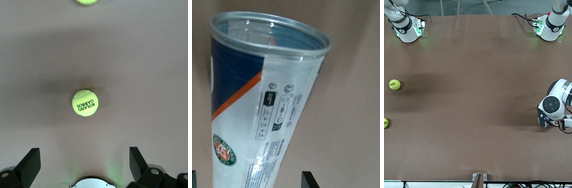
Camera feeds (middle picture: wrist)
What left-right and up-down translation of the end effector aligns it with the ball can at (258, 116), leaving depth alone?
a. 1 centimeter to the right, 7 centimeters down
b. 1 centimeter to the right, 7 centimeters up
b
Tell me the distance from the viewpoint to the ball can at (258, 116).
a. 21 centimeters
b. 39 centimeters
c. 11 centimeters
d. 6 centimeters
c
